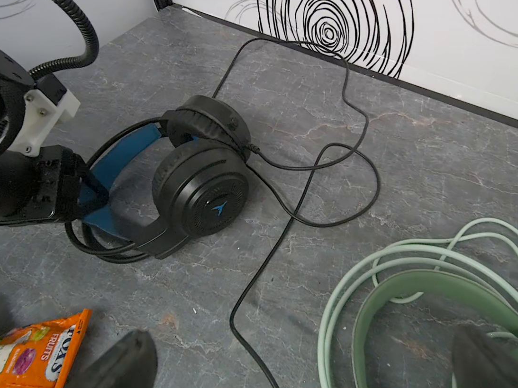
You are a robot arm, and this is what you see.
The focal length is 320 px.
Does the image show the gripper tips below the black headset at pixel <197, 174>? Yes
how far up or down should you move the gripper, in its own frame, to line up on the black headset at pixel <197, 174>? 2.4 inches down
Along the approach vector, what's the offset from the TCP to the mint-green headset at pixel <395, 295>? 5.9 inches
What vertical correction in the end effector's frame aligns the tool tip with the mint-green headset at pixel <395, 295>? 5.9 inches down
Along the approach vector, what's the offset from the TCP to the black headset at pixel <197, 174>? 8.3 inches
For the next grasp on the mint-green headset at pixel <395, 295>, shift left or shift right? Right
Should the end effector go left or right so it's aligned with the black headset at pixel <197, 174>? Left
